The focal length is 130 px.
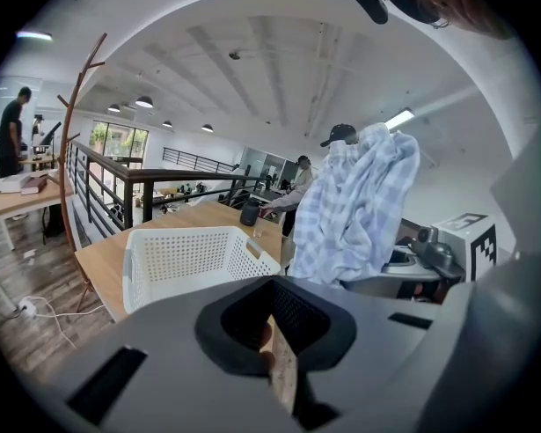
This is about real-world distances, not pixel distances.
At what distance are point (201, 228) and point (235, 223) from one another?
628 mm

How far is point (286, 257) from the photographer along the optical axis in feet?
7.246

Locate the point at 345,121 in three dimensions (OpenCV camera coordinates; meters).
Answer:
(2.213, -2.811, 3.073)

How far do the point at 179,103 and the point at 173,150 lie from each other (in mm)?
2479

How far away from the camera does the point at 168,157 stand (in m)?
5.596

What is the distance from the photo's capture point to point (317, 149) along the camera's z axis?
560.0cm

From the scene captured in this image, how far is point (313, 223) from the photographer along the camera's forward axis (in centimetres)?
16.2

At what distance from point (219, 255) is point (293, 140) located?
20.397 feet

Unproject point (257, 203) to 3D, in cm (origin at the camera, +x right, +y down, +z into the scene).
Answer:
(-10.3, -10.0, 102.5)

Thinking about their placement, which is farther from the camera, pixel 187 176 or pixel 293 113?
pixel 293 113

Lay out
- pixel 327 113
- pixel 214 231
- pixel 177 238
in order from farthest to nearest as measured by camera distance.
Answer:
pixel 327 113, pixel 214 231, pixel 177 238

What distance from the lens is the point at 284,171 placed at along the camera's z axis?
20.090ft

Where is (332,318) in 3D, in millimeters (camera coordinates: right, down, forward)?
(27, 44, 46)

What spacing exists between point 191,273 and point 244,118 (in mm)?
6479

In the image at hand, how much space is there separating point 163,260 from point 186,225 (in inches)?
18.26

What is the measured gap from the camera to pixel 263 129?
5.240 meters

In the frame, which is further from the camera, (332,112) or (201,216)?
(332,112)

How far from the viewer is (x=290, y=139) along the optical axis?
5399mm

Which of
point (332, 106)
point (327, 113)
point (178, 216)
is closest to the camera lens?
point (178, 216)

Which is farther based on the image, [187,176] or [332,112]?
[332,112]

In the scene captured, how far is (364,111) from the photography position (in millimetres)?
2274

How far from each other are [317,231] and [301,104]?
4.548 meters

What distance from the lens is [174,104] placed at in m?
3.713
